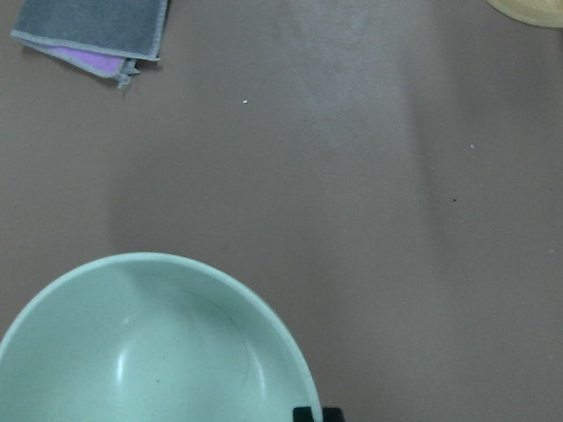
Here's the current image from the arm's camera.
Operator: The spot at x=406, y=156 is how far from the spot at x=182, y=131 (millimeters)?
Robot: roughly 183 millimeters
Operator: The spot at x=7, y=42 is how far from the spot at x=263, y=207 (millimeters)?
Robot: roughly 281 millimeters
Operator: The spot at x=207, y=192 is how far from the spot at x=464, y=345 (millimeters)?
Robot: roughly 229 millimeters
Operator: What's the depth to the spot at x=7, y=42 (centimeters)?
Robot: Roughly 36.7 centimeters.
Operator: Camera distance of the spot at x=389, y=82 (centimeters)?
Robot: I'd say 32.3 centimeters.
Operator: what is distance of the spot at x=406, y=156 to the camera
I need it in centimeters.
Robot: 31.7 centimeters from the camera.
